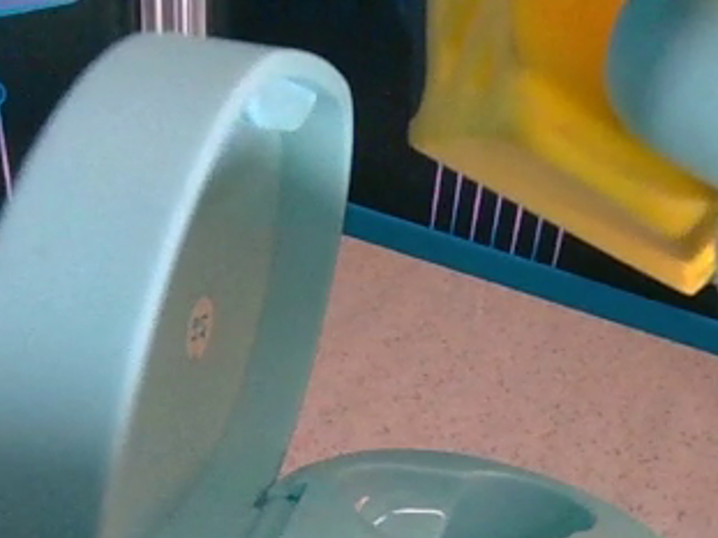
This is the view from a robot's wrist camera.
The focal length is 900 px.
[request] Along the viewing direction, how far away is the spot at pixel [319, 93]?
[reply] approx. 71 mm
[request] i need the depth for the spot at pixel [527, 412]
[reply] approx. 531 mm
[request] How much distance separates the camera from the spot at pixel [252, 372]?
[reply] approx. 86 mm
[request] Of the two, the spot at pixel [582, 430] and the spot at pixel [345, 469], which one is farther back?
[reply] the spot at pixel [582, 430]
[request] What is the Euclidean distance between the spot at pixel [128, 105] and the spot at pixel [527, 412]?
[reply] approx. 508 mm
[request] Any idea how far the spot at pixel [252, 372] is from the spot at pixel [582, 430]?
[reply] approx. 463 mm
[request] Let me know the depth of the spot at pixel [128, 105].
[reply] approx. 44 mm
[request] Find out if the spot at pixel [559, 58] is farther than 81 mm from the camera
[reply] no
